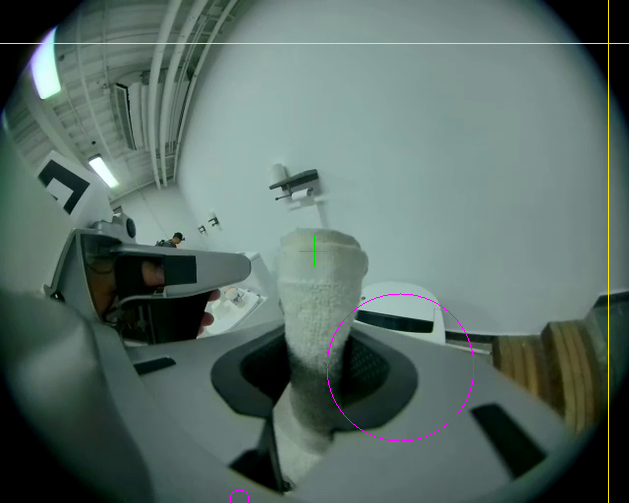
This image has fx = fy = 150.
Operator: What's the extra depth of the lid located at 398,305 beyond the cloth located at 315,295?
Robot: approximately 42.8 centimetres
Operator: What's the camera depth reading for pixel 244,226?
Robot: approximately 141.5 centimetres
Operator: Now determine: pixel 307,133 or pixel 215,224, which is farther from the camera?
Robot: pixel 215,224
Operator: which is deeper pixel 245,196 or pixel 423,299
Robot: pixel 245,196
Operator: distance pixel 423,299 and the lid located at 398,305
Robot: approximately 10.3 centimetres
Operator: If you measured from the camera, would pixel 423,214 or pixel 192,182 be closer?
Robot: pixel 423,214
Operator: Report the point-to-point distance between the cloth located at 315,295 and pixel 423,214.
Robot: approximately 61.6 centimetres
